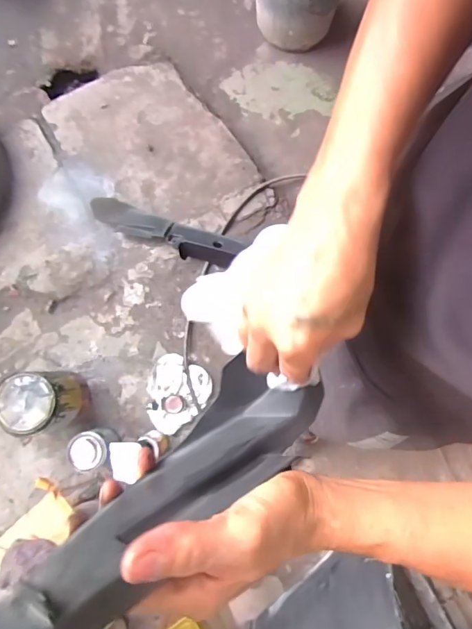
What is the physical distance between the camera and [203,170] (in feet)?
4.45

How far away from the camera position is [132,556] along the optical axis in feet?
0.66

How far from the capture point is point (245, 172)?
136.3 cm

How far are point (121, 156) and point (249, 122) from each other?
43.9cm

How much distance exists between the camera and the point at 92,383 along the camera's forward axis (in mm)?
1300

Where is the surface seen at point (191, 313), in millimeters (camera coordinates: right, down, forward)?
(-48, -2, 469)

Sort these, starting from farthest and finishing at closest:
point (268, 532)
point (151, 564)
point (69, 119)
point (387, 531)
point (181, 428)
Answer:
point (69, 119) > point (181, 428) > point (387, 531) > point (268, 532) > point (151, 564)

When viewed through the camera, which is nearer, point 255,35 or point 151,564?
point 151,564

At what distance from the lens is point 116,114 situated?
1.38 m

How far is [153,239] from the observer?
1.32m

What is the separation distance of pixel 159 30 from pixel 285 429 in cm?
161.2

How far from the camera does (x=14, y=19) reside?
4.928 feet

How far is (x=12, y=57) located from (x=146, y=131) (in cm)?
60.1

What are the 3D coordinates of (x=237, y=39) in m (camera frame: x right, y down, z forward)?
(0.005, -0.959, 1.450)

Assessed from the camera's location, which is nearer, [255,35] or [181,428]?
[181,428]

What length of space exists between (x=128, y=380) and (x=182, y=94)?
948mm

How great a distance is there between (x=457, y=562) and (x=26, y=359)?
4.289 ft

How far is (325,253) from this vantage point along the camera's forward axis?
266 millimetres

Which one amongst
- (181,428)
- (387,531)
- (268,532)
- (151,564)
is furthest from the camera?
(181,428)

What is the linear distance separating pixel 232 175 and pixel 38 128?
2.152 ft

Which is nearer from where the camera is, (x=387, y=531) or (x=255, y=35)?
(x=387, y=531)

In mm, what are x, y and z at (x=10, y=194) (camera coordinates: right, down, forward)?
(-692, -370, 1331)

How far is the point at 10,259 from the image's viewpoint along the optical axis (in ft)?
4.37
